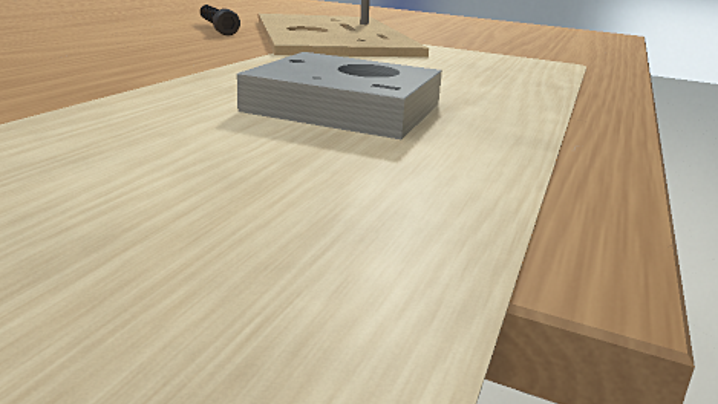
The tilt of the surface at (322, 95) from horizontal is 89 degrees.
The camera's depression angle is 25 degrees.
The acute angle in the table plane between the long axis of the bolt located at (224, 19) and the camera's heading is 29 degrees.
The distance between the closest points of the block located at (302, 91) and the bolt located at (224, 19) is 20.6 cm.
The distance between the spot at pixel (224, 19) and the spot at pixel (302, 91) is 29.5 cm.
